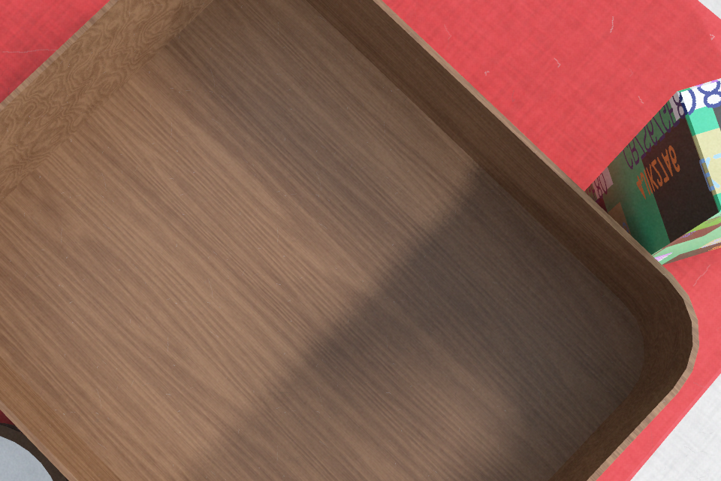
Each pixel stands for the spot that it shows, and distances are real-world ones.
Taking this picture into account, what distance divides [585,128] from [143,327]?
0.21m

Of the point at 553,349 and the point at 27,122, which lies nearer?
the point at 27,122

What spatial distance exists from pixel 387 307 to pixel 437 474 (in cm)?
7.4

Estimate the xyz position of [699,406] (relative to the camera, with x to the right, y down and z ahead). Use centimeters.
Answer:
(31.0, 15.1, 117.8)

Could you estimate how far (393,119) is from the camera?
56.7cm

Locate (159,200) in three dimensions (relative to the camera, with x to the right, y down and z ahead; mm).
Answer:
(-87, -17, 560)

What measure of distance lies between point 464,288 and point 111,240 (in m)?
0.15

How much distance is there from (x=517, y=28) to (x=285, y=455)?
0.702 ft

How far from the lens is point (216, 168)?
562 millimetres

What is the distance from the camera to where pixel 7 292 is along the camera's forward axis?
0.55 meters

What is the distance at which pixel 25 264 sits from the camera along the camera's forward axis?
555 millimetres

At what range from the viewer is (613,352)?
0.55 meters

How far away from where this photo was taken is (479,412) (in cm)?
54.7

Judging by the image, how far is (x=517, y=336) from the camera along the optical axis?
552 mm

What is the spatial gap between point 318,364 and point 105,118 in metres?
0.14

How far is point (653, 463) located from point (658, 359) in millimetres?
680

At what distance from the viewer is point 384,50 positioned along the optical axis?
21.15 inches

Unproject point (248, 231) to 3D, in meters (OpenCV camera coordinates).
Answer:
(-0.048, -0.004, 0.558)

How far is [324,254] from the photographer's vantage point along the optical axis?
0.56 metres
